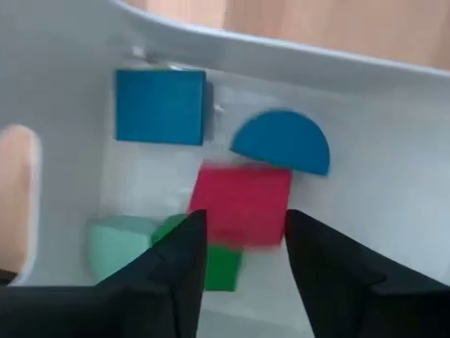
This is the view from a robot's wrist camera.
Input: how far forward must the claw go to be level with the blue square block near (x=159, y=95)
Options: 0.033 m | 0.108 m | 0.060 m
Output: 0.033 m
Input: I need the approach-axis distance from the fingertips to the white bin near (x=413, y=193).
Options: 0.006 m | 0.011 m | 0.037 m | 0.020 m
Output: 0.037 m
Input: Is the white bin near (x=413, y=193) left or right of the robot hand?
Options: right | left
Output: right
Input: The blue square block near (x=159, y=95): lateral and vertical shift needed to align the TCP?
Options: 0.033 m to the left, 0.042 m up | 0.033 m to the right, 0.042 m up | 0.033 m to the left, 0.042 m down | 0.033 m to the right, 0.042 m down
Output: 0.033 m to the left, 0.042 m up
